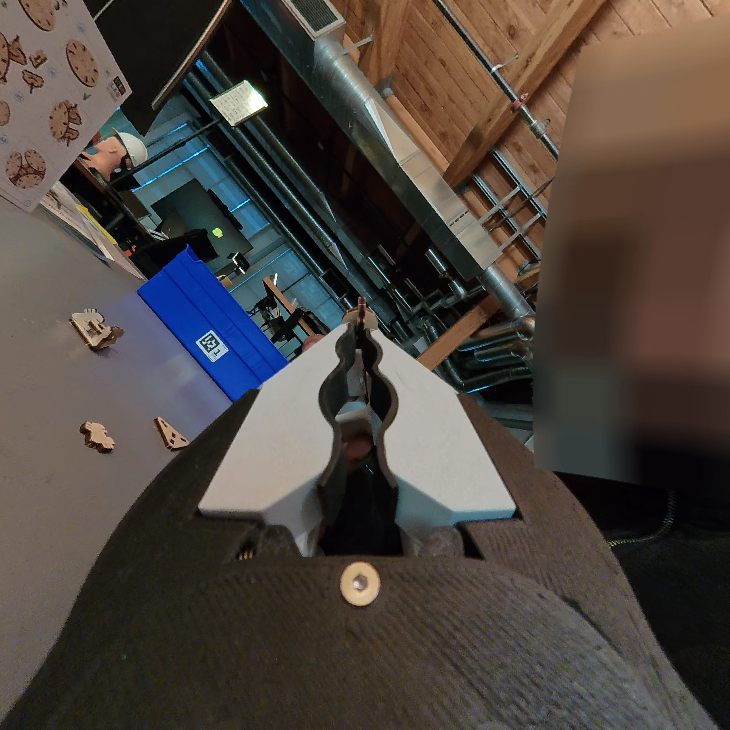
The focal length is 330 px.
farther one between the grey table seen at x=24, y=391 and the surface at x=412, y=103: The surface at x=412, y=103.
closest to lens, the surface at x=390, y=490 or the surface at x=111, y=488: The surface at x=390, y=490.
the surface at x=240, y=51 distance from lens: 169 inches.
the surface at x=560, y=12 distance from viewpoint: 66 inches.
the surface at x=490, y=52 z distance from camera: 95 inches.
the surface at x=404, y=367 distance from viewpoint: 4 inches.
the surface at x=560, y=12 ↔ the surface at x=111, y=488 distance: 106 inches.
